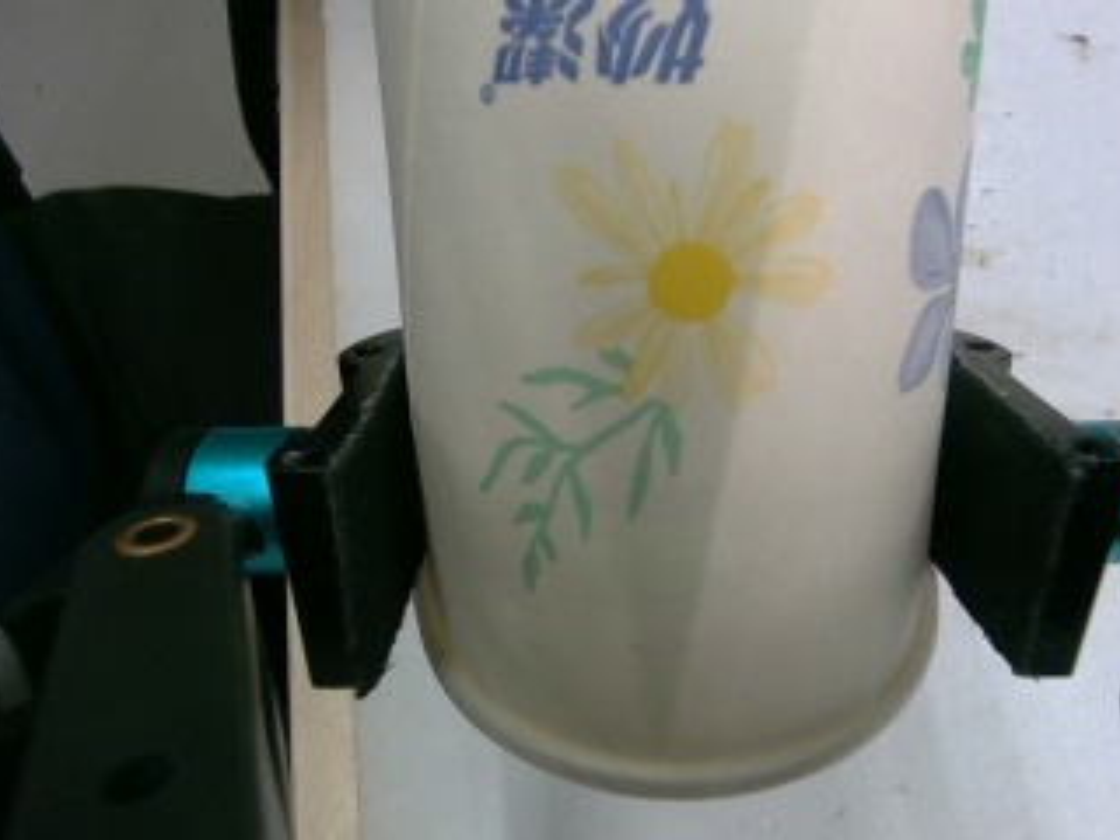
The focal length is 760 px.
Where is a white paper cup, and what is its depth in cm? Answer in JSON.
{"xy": [673, 162], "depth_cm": 6.4}
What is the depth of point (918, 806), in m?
0.158
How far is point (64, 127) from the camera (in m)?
0.992
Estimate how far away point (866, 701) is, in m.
0.085
